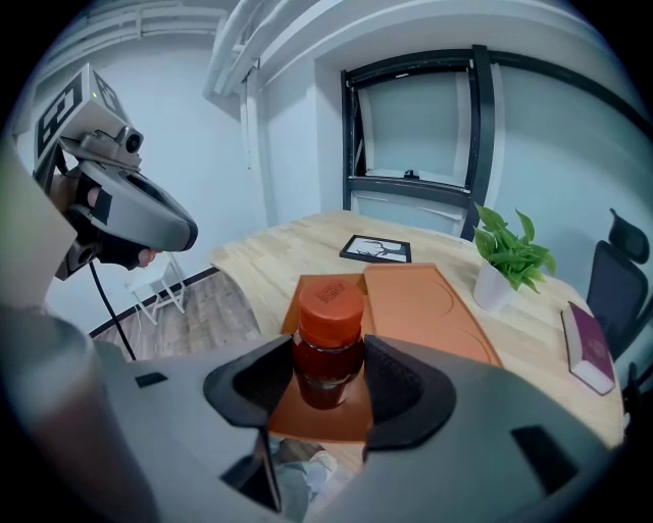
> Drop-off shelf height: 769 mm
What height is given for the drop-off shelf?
The drop-off shelf height is given as 769 mm.
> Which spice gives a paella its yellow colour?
Saffron
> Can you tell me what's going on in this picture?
A gripper is holding a small bottle with an orange-red lid near an orange box on a wooden table, with a potted plant, a book and a framed picture nearby.
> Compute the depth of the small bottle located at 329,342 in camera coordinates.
76 mm.
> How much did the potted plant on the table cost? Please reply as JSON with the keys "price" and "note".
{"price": null, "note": "The photo doesn't show what the plant cost, so I can't tell."}
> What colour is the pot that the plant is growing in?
White
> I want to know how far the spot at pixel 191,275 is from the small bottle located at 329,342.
2016 mm.
